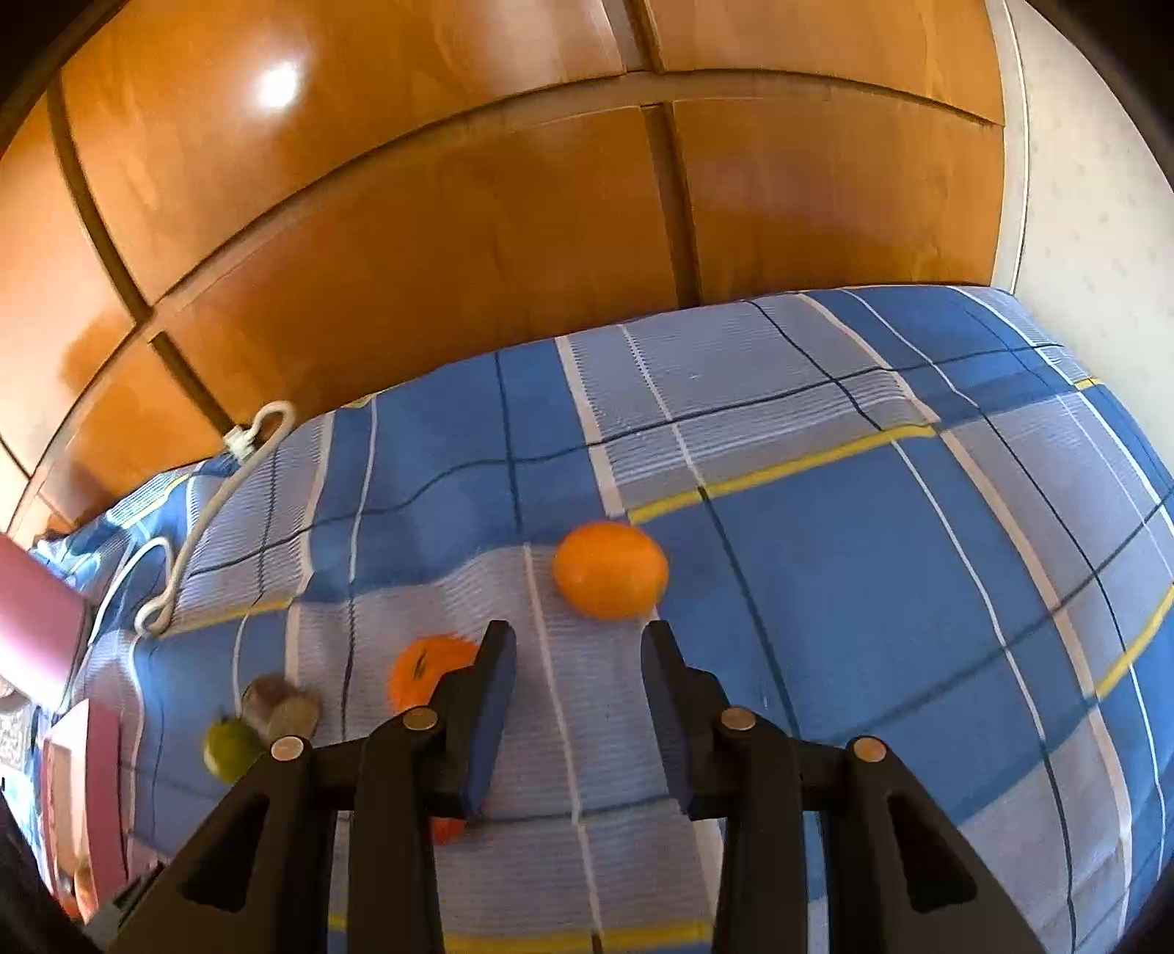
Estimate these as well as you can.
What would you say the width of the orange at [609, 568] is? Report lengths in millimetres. 39
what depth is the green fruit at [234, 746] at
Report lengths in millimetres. 132
